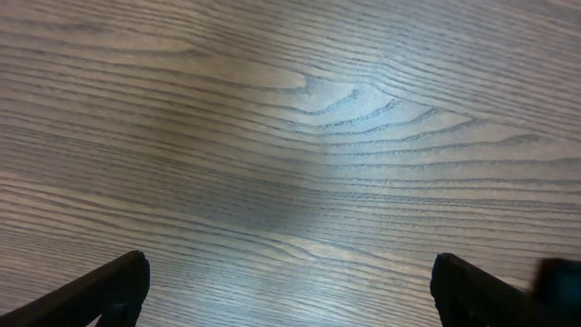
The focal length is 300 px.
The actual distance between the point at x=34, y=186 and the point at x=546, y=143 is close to 0.396 m.
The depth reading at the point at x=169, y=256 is 0.234 m.
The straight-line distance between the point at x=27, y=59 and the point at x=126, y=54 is 0.069 m.
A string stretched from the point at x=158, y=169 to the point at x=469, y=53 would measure 0.247 m.
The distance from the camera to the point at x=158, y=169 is 0.222 m.
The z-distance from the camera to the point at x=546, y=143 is 0.228 m.
